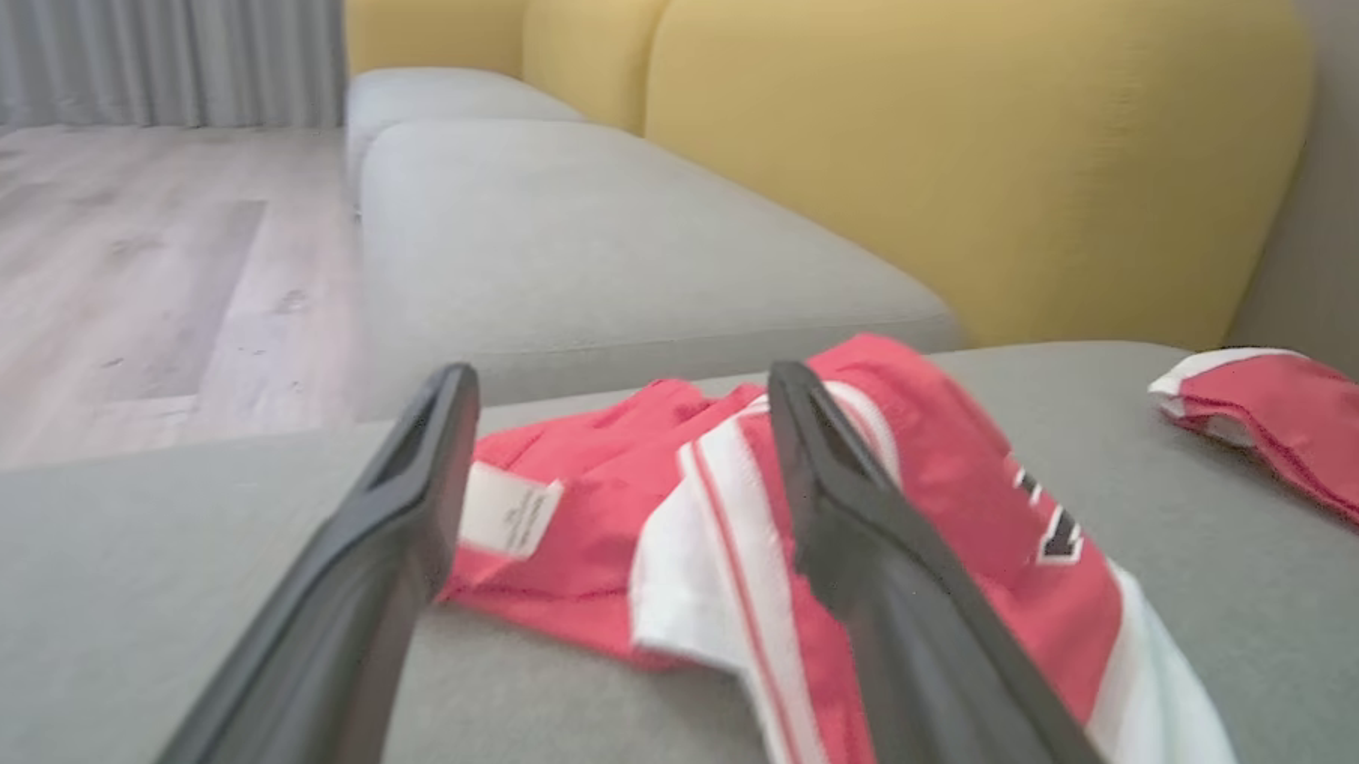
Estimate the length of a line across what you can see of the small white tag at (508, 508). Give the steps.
Real size ≈ 2.6 cm
Endpoints: (497, 552), (517, 476)
Size in pixels = sqrt((517 - 497)^2 + (552 - 476)^2) = 79 px
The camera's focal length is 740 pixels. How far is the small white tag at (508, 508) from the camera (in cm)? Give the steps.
Distance from the camera = focal length * real size / size in pixels = 740 * 2.6 / 79 = 24.4 cm
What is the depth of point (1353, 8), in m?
0.692
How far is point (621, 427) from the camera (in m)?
0.355
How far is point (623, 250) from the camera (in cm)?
72.3
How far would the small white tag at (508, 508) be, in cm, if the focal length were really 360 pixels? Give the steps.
Distance from the camera = focal length * real size / size in pixels = 360 * 2.6 / 79 = 11.8 cm
